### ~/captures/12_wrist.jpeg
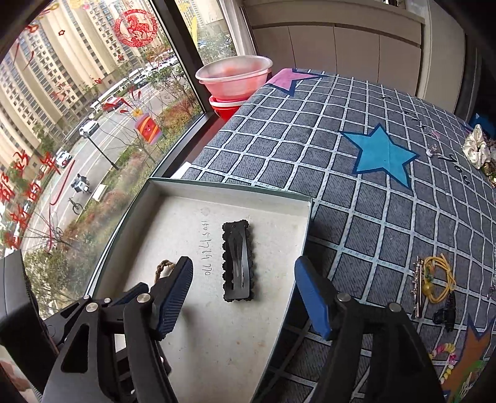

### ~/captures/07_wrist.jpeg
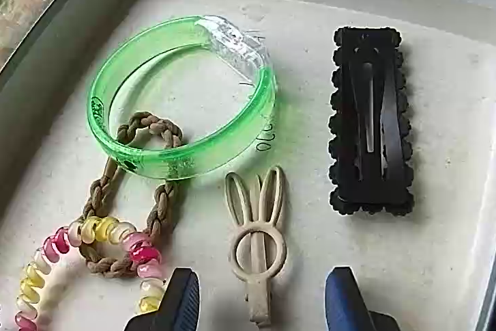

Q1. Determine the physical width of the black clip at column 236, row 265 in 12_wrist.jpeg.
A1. About 27 mm, judging by the image.

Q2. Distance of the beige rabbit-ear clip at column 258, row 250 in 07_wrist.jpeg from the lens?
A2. I'd say 137 mm.

